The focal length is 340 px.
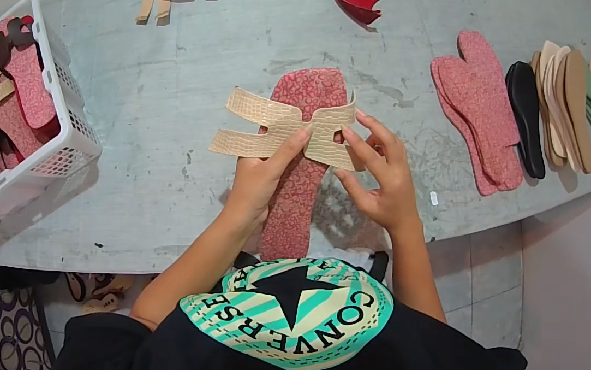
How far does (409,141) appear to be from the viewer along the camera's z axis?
562mm

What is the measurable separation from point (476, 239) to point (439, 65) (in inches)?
38.60

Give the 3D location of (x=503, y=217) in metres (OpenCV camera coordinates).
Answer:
(0.396, 0.074, 0.550)

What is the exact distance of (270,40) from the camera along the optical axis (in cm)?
57.4

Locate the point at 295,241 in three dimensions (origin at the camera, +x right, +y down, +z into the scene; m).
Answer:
(0.001, 0.069, 0.410)

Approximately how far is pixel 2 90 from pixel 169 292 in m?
0.43

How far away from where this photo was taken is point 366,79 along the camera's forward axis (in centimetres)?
57.5

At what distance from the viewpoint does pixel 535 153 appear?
54.1cm

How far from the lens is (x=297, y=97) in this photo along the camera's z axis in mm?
311

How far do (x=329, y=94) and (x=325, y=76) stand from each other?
19mm

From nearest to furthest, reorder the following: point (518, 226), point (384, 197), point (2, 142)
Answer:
point (384, 197), point (2, 142), point (518, 226)

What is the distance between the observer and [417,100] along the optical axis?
56.9 centimetres

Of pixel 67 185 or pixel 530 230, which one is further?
pixel 530 230

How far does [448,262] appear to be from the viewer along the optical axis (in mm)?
1292

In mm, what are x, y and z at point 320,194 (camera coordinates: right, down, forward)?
(40, 15, 542)

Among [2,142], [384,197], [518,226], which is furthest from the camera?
[518,226]

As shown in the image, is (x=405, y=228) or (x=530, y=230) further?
(x=530, y=230)

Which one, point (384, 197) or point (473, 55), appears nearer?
point (384, 197)

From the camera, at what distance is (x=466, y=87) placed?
0.55 metres

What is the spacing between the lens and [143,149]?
0.54 metres

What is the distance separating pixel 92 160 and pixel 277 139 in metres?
0.41

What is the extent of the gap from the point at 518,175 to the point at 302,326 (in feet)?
1.74

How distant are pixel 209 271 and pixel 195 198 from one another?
0.22 m
